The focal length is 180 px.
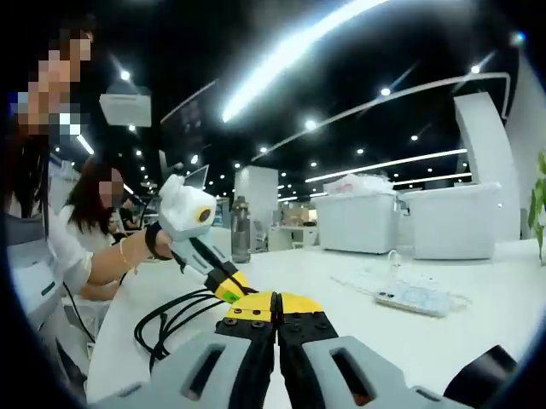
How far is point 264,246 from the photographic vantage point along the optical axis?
189.76 inches

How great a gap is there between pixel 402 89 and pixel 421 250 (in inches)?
116.64

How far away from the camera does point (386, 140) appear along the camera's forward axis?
12.424ft

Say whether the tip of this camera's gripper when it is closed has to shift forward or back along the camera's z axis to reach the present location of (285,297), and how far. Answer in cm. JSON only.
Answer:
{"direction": "back", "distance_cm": 3.1}

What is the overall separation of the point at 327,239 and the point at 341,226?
0.121 metres

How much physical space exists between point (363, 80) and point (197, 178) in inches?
109.76

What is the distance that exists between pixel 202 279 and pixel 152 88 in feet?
10.254

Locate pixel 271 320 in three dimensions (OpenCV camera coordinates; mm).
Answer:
(-5, 54, 72)

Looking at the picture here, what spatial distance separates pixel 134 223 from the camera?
2135 millimetres

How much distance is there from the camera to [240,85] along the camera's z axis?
2.216 m

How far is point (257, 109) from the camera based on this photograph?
3092 millimetres

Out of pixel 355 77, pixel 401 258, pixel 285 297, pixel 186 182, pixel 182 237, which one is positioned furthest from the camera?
pixel 355 77

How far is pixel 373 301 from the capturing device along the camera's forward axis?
27.1 centimetres

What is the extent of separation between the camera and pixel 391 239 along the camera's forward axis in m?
0.700

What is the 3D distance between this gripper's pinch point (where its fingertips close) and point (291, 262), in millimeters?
538

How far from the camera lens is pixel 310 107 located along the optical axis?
3013mm

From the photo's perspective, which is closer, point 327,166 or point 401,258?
point 401,258

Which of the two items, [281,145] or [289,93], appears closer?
[289,93]

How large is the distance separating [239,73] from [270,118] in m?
1.435

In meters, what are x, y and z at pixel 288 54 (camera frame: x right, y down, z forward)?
(0.066, -1.639, 1.443)

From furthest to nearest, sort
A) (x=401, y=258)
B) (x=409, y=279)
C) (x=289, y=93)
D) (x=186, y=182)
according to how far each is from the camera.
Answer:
1. (x=289, y=93)
2. (x=186, y=182)
3. (x=401, y=258)
4. (x=409, y=279)

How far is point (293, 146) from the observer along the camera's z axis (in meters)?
4.632

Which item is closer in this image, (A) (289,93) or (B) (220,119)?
(B) (220,119)

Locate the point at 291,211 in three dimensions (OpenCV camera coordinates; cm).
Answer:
(22.8, 17.5, 471.9)

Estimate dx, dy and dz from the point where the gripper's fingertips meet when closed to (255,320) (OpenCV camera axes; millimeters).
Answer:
(-23, -3, -59)

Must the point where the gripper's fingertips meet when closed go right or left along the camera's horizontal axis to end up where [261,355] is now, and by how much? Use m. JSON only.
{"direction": "left", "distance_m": 0.019}

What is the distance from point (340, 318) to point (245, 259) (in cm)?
45.4
